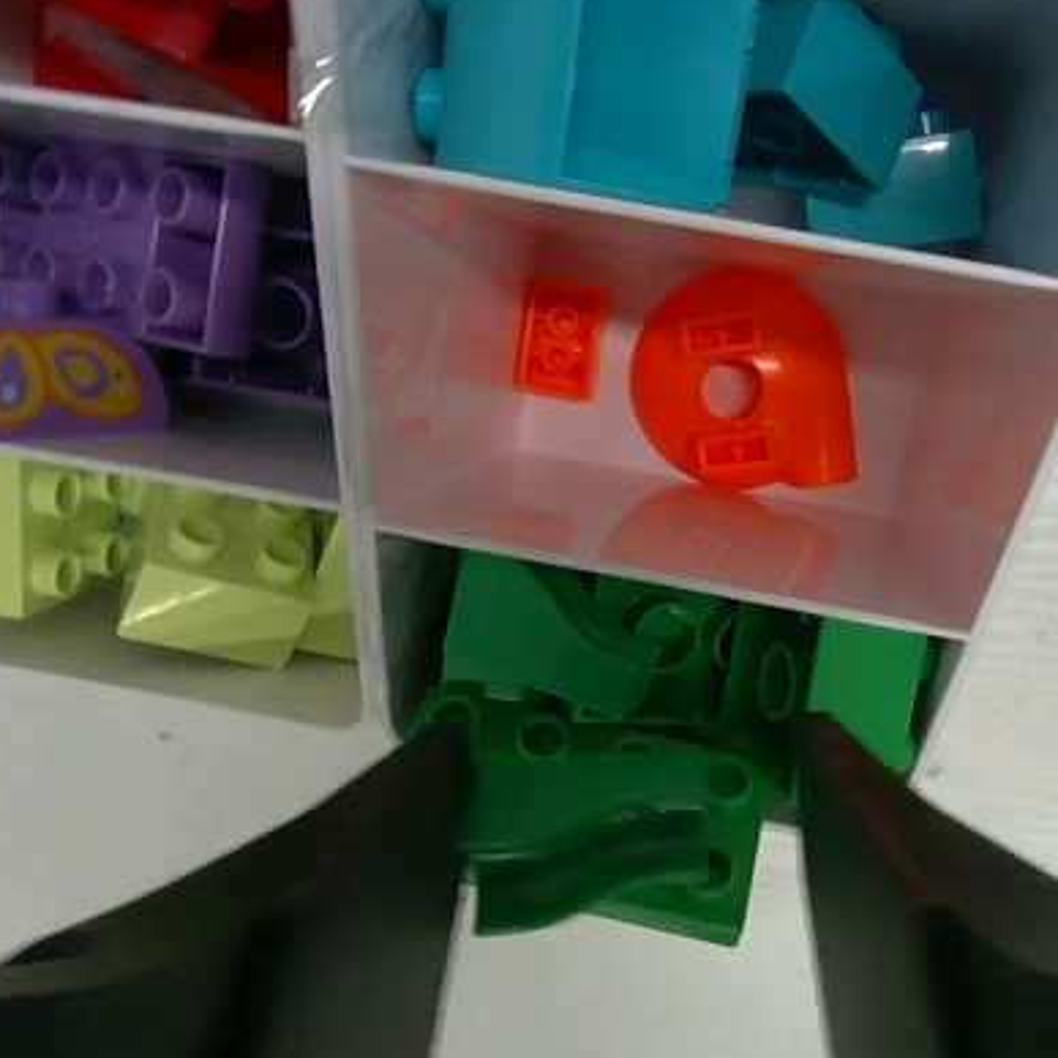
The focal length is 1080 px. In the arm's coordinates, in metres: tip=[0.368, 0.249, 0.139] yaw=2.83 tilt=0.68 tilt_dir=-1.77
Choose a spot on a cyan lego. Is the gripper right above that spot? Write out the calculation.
Cyan lego: at (595, 53)
Going straight down, the gripper lands at: (651, 694)
Offset right in the image ≈ -0.003 m
Offset up in the image ≈ 0.088 m
Image right, in the arm's axes = (cos(yaw), sin(yaw)) = (cos(2.83), sin(2.83)) = (-0.952, 0.307)
Image up, in the arm's axes = (-sin(yaw), cos(yaw)) = (-0.307, -0.952)
Move = offset right · image right + offset up · image up = -0.003 · (-0.952, 0.307) + 0.088 · (-0.307, -0.952) = (-0.024, -0.085) m
Target = tip + move = (0.368, 0.249) + (-0.024, -0.085) = (0.344, 0.164) m
Distance to move = √((-0.024)² + (-0.085)²) = 0.088 m
Lined up (within 0.02 m)? 0.088 ≥ 0.02, so no
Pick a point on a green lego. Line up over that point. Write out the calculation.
Green lego: at (20, 535)
Going straight down, the gripper lands at: (651, 694)
Offset right in the image ≈ -0.118 m
Offset up in the image ≈ 0.022 m
Image right, in the arm's axes = (cos(yaw), sin(yaw)) = (cos(2.83), sin(2.83)) = (-0.952, 0.307)
Image up, in the arm's axes = (-sin(yaw), cos(yaw)) = (-0.307, -0.952)
Move = offset right · image right + offset up · image up = -0.118 · (-0.952, 0.307) + 0.022 · (-0.307, -0.952) = (0.106, -0.057) m
Target = tip + move = (0.368, 0.249) + (0.106, -0.057) = (0.474, 0.192) m
Distance to move = √(0.106² + (-0.057)²) = 0.120 m
Lined up before the move (within 0.02 m)? 0.120 ≥ 0.02, so no
